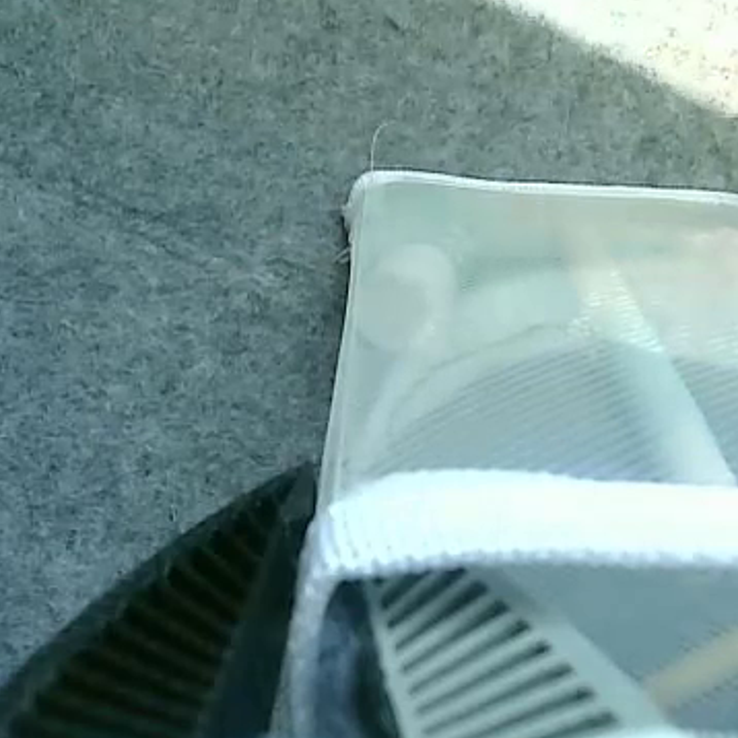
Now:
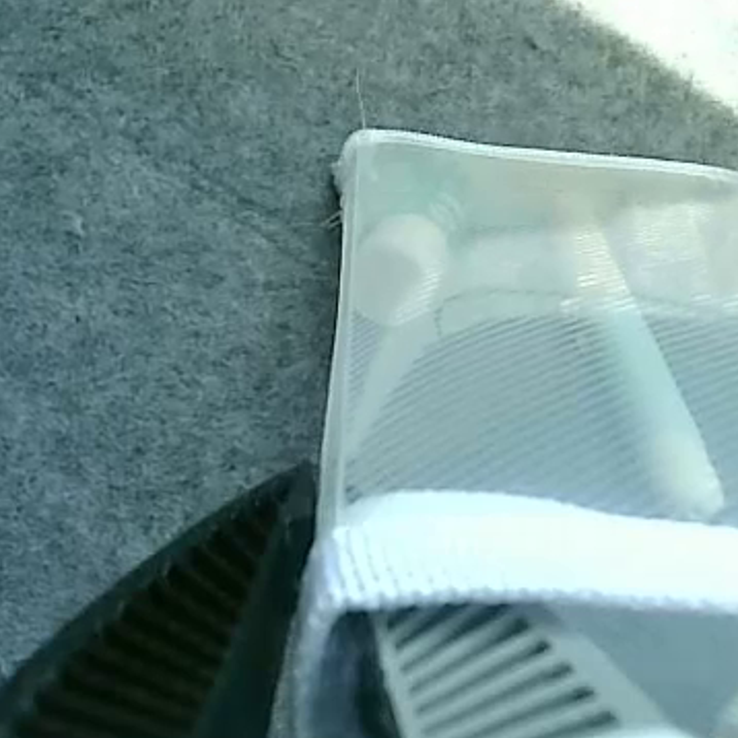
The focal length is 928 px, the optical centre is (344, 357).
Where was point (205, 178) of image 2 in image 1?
[88, 193]
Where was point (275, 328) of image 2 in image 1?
[174, 331]
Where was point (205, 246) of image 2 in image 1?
[96, 259]
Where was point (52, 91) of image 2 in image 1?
out of view
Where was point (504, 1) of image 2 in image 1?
out of view
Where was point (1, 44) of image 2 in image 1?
out of view
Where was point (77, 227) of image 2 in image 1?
out of view
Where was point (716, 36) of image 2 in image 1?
out of view
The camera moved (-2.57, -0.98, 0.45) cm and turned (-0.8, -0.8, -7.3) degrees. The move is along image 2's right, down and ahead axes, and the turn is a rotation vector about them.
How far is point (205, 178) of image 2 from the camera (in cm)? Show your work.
Same point in image 1: (88, 193)
Lens distortion: small
Without the rotation = (88, 193) rotated by (0.8, 0.8, 7.3) degrees = (125, 150)
Shift in x = 125 - 205 = -80 px
Pixels from centre = 125 - 344 = -219 px
Depth = (focal length · move right - pixels from centre · move ahead) / shift = (928 · (-2.57) - (-219) · 0.45) / (-80) = (-2384.96 - (-98.55)) / (-80) = -2286.41 / (-80) = 28.6 cm
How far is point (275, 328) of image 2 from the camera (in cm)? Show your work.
Same point in image 1: (174, 331)
Lens distortion: small
Without the rotation = (174, 331) rotated by (0.8, 0.8, 7.3) degrees = (193, 298)
Shift in x = 193 - 275 = -82 px
Pixels from centre = 193 - 344 = -151 px
Depth = (focal length · move right - pixels from centre · move ahead) / shift = (928 · (-2.57) - (-151) · 0.45) / (-82) = (-2384.96 - (-67.95)) / (-82) = -2317.01 / (-82) = 28.3 cm
